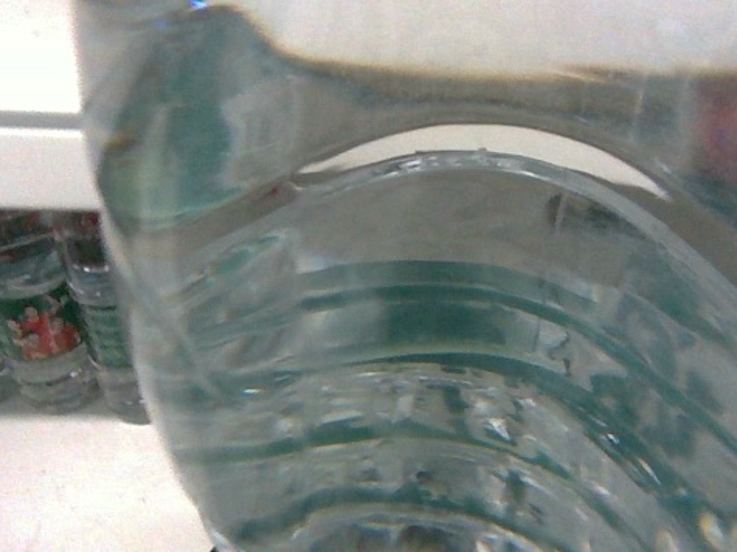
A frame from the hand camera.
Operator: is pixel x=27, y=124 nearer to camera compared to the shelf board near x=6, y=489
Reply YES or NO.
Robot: YES
